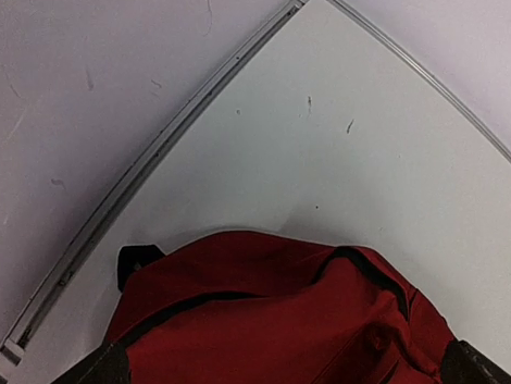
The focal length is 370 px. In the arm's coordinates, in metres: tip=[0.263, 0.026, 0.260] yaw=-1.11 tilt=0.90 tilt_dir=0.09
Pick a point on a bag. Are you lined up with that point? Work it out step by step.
Bag: pixel (261, 338)
Going straight down, the gripper lands at: (189, 330)
Gap right in the image ≈ 0.058 m
Gap up in the image ≈ -0.005 m
Image right, in the arm's axes = (cos(yaw), sin(yaw)) = (cos(-1.11), sin(-1.11)) = (0.445, -0.896)
Image up, in the arm's axes = (-sin(yaw), cos(yaw)) = (0.896, 0.445)
Move = gap right * image right + gap up * image up = 0.058 * (0.445, -0.896) + (-0.005) * (0.896, 0.445) = (0.021, -0.054) m
Target = tip + move = (0.263, 0.026) + (0.021, -0.054) = (0.284, -0.028) m
Length of the move = sqrt(0.021^2 + (-0.054)^2) = 0.058 m
Lined up (within 0.02 m)? 0.058 >= 0.02, so no
